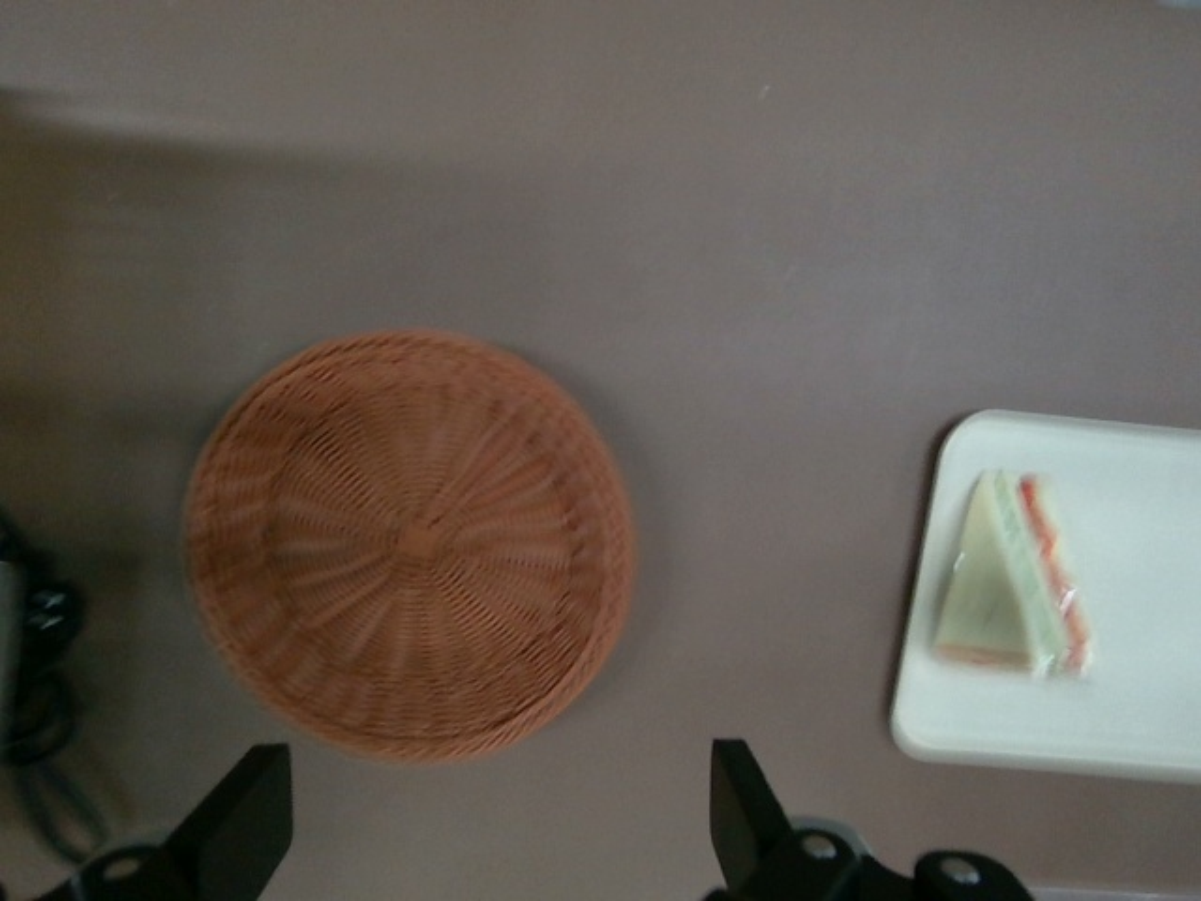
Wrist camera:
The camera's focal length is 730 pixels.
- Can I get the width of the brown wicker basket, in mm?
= 289
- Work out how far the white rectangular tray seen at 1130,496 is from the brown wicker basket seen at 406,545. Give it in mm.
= 531
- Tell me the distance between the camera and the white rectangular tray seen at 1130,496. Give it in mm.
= 535
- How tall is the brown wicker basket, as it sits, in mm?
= 56
